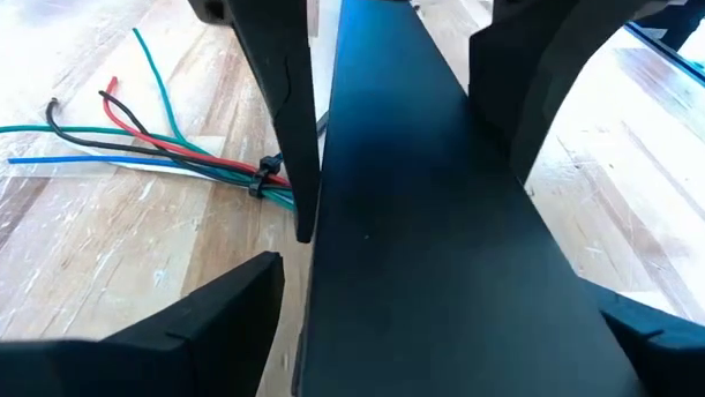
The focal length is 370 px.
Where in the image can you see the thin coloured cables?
[172, 148]

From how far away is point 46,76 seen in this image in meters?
0.22

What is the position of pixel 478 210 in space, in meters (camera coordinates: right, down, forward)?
(0.028, 0.003, 0.084)

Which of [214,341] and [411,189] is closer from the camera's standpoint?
[214,341]

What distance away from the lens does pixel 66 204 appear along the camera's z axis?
0.505 ft

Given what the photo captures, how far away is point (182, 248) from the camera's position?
0.14 m

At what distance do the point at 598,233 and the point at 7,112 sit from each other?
294 millimetres

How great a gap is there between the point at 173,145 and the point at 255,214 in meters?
0.06

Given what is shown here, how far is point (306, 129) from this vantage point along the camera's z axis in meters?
0.10

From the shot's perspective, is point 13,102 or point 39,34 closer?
point 13,102

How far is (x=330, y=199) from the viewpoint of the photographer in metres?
0.08

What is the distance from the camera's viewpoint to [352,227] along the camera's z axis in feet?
0.25

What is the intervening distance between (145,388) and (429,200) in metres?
0.06

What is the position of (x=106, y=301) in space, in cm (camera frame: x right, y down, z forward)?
(-8.3, 3.5, 12.6)

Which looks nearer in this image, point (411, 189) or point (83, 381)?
point (83, 381)

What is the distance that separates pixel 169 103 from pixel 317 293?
7.36 inches

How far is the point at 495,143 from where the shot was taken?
0.11 m

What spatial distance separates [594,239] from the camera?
0.16 meters
